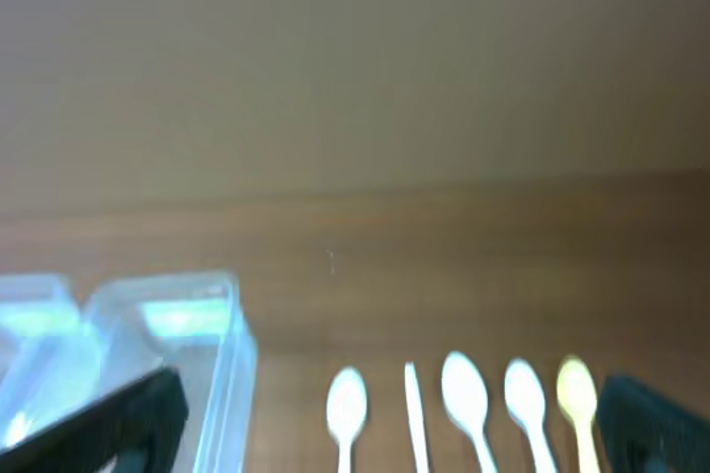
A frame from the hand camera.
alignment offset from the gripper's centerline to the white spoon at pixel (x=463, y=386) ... 65 millimetres right and 216 millimetres down
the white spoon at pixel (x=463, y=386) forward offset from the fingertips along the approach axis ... 224 millimetres
